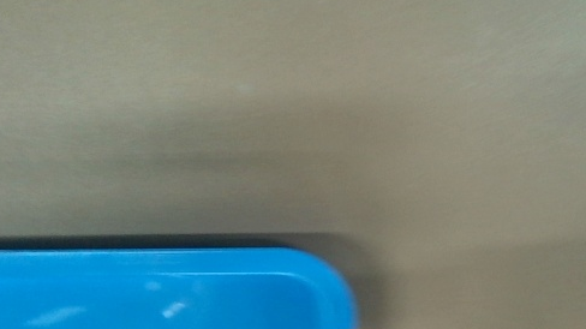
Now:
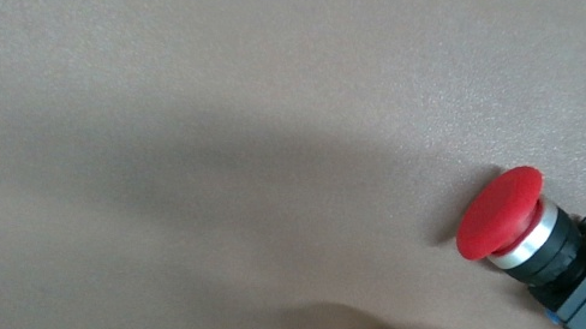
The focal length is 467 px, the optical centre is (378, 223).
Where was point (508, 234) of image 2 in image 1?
out of view
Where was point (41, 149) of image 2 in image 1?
[565, 219]
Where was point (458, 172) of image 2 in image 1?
out of view
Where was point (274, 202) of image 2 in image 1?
out of view
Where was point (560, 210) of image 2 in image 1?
out of view
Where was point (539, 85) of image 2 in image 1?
out of view
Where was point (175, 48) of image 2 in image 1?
out of view
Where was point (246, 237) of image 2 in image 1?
out of view
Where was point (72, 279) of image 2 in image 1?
out of view
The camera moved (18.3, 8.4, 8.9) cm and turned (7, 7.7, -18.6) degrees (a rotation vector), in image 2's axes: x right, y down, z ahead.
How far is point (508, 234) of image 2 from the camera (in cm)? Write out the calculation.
In image 1: out of view, so can't triangulate
Estimated depth ≈ 14.9 cm
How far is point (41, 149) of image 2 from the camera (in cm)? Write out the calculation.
In image 1: (565, 219)
Lens distortion: small
Corrected for the turn = (565, 219) rotated by (-7, -7.7, 18.6) degrees = (481, 323)
Disparity in x = 481 − 41 = 440 px
Pixels from centre = 481 − 378 = 103 px
Depth = (focal length × move right − pixels from centre × move ahead) / disparity = (467 × 18.3 − 103 × 8.9) / 440 = (8546.1 − 916.7) / 440 = 7629.4 / 440 = 17.3 cm
